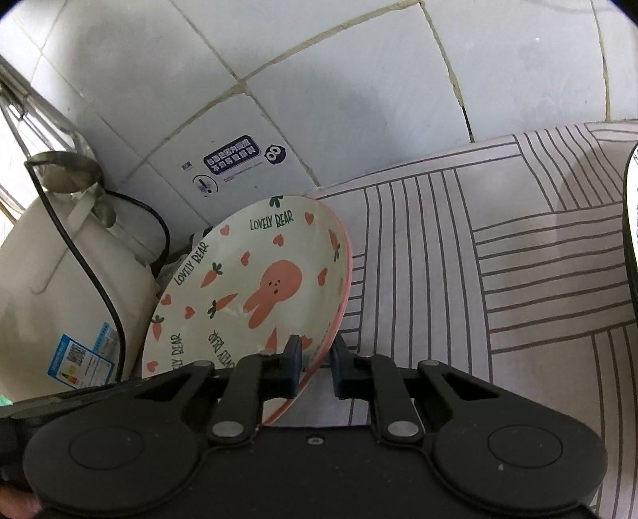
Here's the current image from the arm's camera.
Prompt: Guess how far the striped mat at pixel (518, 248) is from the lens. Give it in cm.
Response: ~14 centimetres

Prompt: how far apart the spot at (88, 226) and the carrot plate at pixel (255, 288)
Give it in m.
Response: ~0.21 metres

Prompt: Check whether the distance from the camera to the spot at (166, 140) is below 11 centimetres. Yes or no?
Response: No

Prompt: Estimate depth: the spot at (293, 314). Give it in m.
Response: ~0.18 metres

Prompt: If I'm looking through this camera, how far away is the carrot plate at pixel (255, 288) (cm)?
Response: ~23 centimetres

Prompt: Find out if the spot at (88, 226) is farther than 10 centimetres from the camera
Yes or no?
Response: Yes

